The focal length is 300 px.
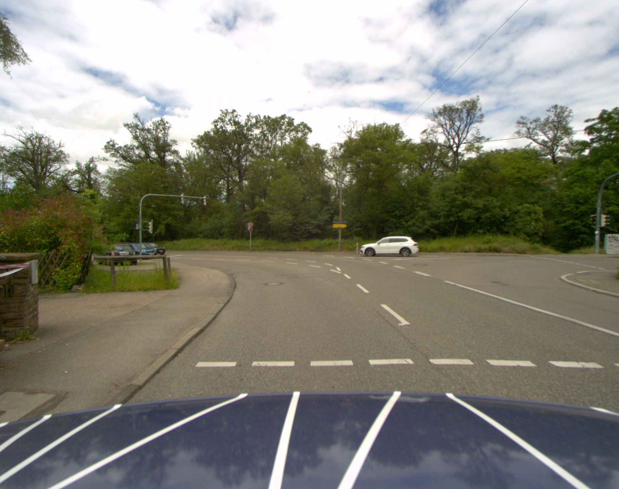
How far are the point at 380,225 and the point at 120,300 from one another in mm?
31098

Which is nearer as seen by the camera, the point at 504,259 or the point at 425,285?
the point at 425,285

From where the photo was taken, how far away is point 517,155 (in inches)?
1215

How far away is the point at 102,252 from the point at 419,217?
29.3 m

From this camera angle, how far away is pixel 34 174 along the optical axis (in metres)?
52.4

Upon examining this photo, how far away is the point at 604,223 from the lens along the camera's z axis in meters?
23.3

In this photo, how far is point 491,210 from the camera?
29.2 metres

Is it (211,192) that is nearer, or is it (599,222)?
(599,222)

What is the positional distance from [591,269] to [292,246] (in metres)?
24.2

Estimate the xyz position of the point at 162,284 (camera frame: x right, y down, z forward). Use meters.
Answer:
(-4.45, 1.21, 8.78)

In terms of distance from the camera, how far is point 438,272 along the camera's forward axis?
14.6 m

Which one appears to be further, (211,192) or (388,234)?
(211,192)

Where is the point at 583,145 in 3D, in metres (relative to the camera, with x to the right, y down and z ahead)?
(26.28, -9.55, 29.78)

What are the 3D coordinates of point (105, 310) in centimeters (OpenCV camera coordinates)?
(-455, 146, 642)

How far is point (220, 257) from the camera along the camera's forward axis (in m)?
28.4

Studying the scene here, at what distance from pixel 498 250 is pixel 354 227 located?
1365cm

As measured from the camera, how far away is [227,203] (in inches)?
2247

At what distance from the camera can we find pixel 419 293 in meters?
8.97

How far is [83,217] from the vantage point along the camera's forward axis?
805cm

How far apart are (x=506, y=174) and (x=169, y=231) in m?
49.5

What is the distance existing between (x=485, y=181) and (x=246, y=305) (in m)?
30.6

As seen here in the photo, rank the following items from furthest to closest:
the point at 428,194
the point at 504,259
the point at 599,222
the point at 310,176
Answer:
the point at 310,176 > the point at 428,194 > the point at 599,222 > the point at 504,259

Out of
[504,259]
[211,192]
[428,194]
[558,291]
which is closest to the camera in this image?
[558,291]
